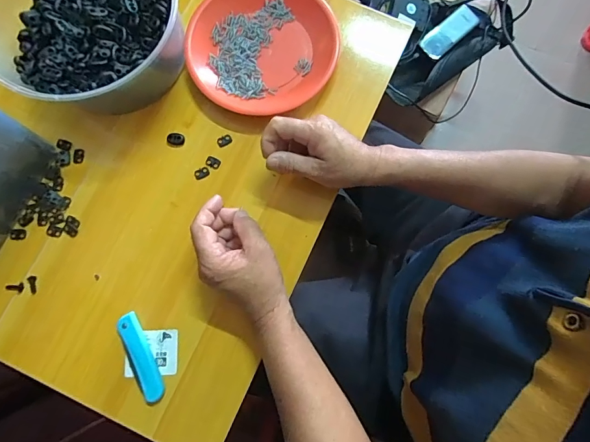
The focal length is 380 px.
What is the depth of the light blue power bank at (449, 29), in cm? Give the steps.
Opposite edges: (424, 53), (472, 11)
Real size ≈ 13.1 cm
Apparent size = sqrt((472 - 424)^2 + (53 - 11)^2) = 64 px
Depth = focal length * real size / apparent size = 380 * 13.1 / 64 = 77.8 cm
